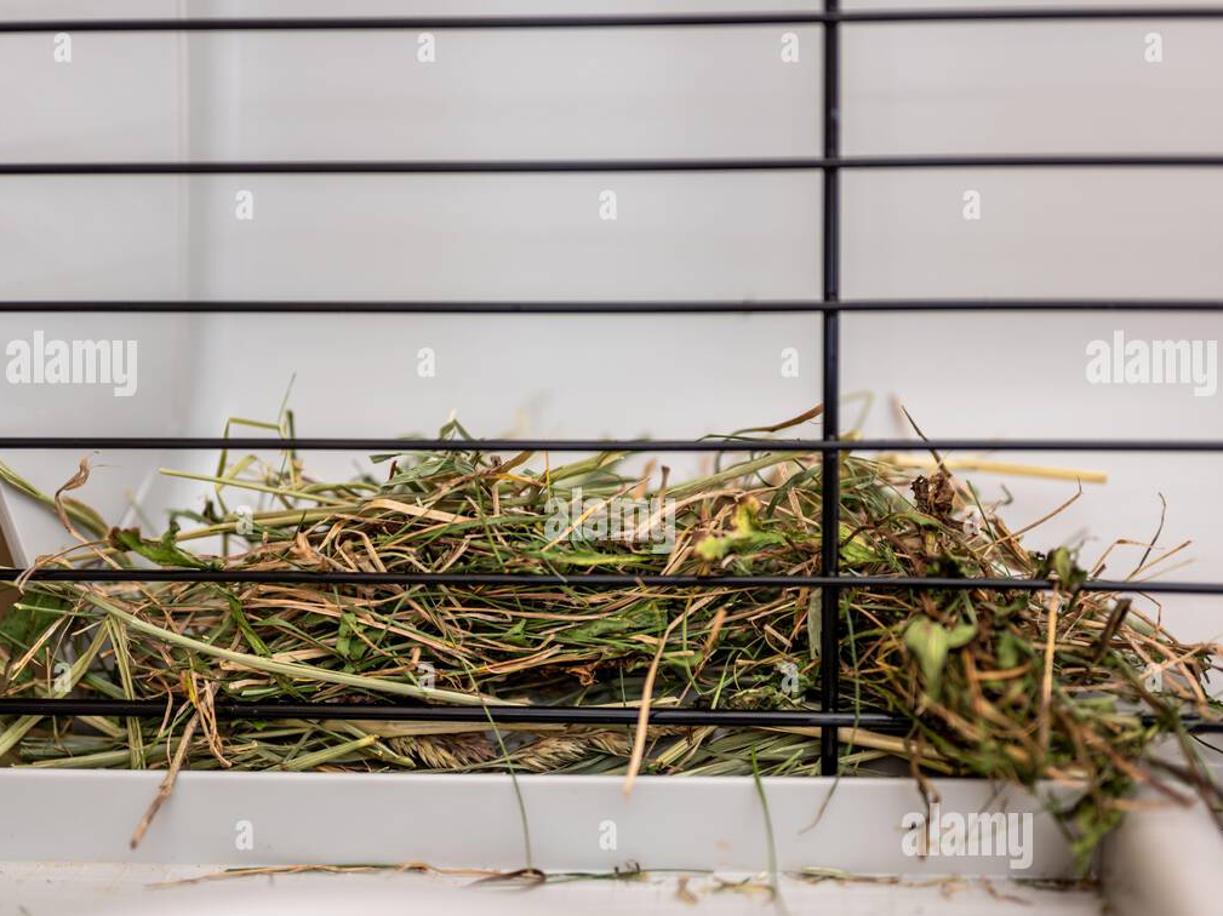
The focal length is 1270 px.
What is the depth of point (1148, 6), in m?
0.371
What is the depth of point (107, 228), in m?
0.344
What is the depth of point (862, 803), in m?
0.244
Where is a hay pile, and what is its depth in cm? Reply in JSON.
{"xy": [595, 641], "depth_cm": 26.7}
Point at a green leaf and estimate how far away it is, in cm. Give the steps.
Pixel: (156, 548)
Edges: (109, 534), (209, 564)
Apparent size = sqrt((209 - 109)^2 + (564 - 534)^2) = 104 px
Real size ≈ 2.2 cm
Distance from the camera = focal length * real size / apparent size = 1270 * 2.2 / 104 = 26.9 cm
